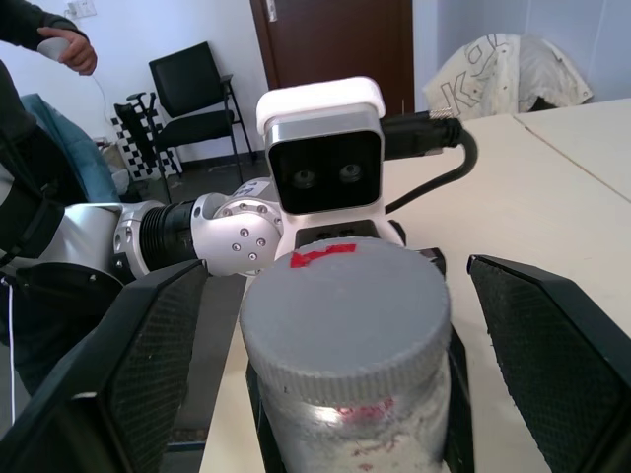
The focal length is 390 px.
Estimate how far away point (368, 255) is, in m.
0.100
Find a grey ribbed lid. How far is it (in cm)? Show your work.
Pixel: (347, 329)
Endpoints: (244, 334), (448, 309)
Size in pixels = √((448 − 244)² + (334 − 309)²) = 206 px
Real size ≈ 4.4 cm
Depth = focal length × real size / size in pixels = 390 × 4.4 / 206 = 8.3 cm
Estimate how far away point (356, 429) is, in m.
0.078
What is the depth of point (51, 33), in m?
0.864
